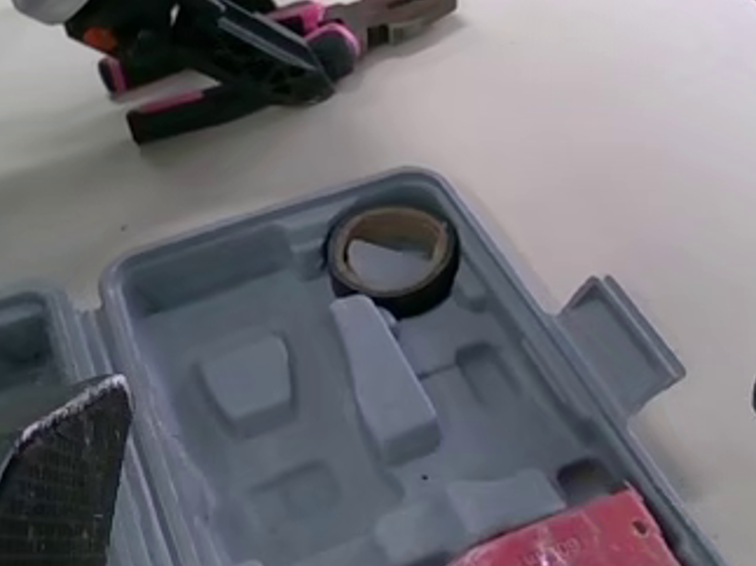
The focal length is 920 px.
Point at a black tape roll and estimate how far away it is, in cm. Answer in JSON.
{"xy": [408, 232], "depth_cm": 30.8}
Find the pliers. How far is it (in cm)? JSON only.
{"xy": [342, 33], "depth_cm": 38.0}
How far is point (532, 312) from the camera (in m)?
0.273
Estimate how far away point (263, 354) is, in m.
0.281
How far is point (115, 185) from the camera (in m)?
0.345
